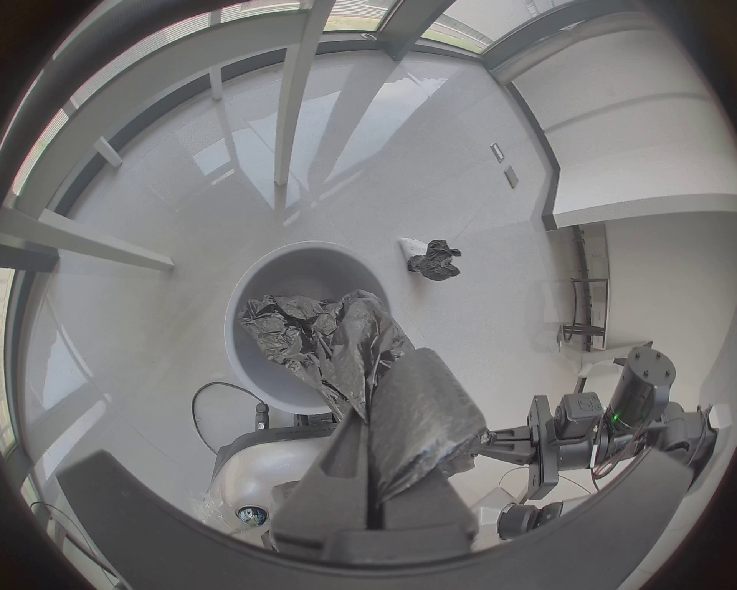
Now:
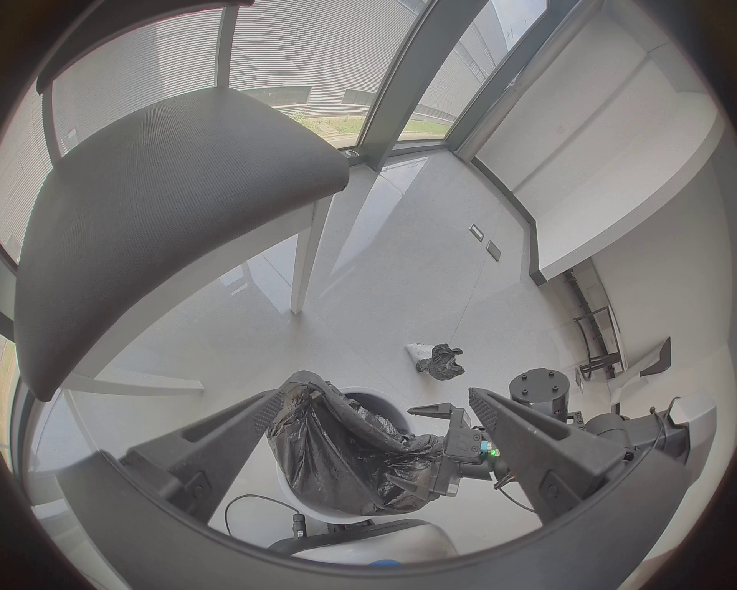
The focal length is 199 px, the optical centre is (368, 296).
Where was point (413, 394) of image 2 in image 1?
[399, 294]
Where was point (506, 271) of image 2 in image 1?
[519, 202]
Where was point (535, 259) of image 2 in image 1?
[551, 202]
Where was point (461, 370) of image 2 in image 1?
[456, 271]
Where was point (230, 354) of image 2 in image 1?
[204, 227]
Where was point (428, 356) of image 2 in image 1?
[423, 253]
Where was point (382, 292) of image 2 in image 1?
[382, 178]
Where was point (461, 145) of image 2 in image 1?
[498, 65]
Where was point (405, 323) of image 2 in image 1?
[403, 217]
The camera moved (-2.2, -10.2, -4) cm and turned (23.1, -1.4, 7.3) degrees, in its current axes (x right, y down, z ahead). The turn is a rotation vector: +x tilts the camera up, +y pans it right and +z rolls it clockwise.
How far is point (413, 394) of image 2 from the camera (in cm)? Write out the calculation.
In image 1: (399, 294)
Lens distortion: too large to triangulate
Estimated depth: about 57.7 cm
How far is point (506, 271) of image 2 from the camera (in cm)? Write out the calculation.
In image 1: (519, 202)
Lens distortion: too large to triangulate
Estimated depth: about 113.1 cm
